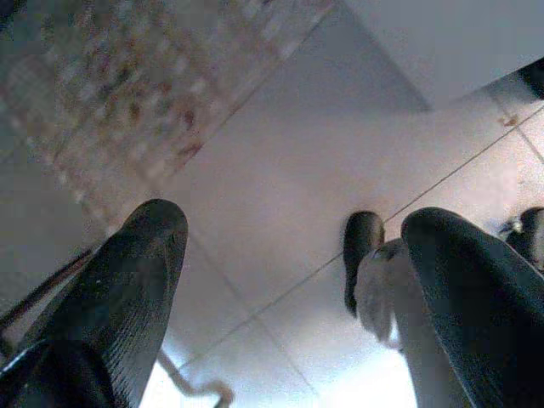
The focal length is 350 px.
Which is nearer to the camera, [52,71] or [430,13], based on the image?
[430,13]

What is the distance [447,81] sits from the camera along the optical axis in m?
0.46

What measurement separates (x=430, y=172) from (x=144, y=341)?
0.60 meters

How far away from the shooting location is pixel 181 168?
2.151 feet

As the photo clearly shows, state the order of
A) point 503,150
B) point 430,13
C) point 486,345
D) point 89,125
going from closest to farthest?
point 486,345
point 430,13
point 503,150
point 89,125

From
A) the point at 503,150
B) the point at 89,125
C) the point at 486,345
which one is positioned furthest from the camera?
the point at 89,125

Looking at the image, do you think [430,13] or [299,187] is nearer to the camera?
[430,13]

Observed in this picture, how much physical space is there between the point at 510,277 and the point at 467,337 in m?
0.02

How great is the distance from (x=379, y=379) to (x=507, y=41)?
584 mm

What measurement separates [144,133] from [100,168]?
0.12 metres

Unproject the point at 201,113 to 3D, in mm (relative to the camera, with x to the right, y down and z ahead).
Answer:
(-138, -162, 638)

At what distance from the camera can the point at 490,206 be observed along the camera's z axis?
1.897 feet

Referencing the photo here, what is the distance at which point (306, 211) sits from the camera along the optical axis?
2.050 feet

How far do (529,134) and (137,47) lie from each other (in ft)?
2.32

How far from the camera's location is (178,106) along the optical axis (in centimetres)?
64.2

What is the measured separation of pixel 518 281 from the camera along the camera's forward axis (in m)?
0.06

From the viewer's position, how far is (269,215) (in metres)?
0.64

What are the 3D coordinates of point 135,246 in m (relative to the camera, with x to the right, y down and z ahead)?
(-0.030, 0.010, 0.072)

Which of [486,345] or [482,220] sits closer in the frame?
[486,345]

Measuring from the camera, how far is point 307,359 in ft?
2.15

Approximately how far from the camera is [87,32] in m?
0.66

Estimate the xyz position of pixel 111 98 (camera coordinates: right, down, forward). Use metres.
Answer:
(-0.318, -0.197, 0.660)

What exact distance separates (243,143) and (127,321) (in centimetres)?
58.4
